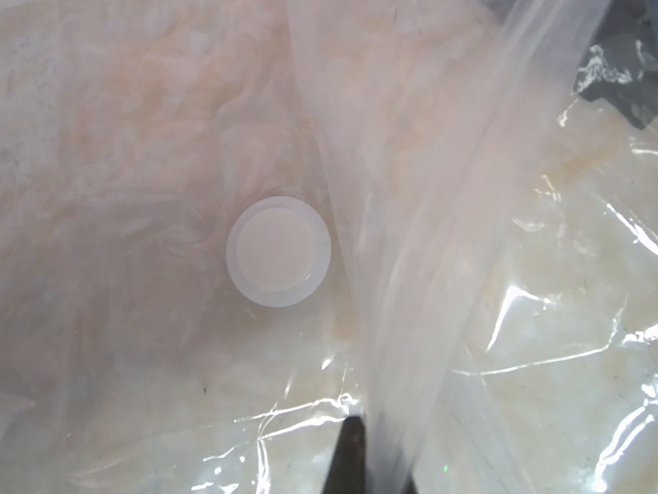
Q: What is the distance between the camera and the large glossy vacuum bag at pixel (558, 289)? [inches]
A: roughly 7.9 in
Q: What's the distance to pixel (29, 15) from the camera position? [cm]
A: roughly 26.7 cm
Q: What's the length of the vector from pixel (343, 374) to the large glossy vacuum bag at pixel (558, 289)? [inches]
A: roughly 4.7 in
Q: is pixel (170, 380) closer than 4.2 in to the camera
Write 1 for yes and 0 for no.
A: 0
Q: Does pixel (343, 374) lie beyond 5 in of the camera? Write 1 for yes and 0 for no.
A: 1
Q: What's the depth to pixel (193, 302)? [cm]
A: roughly 22.7 cm
